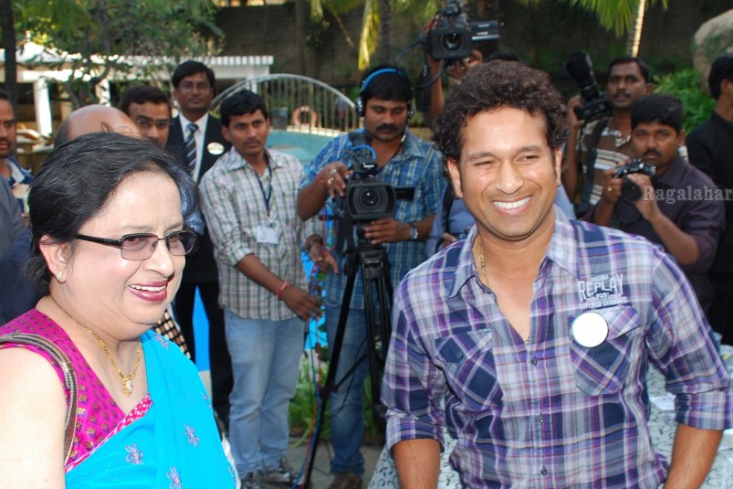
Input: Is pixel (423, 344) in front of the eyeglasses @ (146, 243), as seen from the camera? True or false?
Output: false
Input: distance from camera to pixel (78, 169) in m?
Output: 1.164
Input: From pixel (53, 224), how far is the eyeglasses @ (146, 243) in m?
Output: 0.114
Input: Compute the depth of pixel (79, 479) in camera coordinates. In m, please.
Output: 1.076
